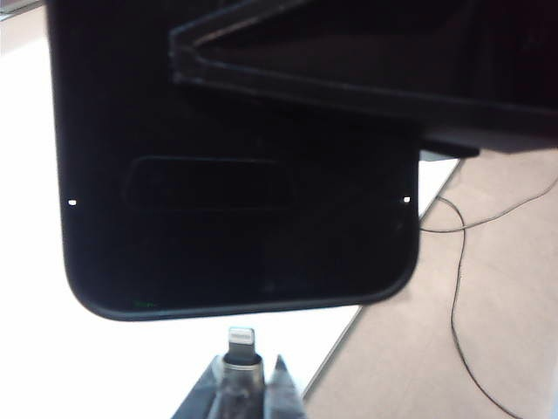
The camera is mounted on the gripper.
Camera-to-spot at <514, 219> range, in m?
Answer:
1.71
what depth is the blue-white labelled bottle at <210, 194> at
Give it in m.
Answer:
not in the image
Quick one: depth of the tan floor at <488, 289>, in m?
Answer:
1.51
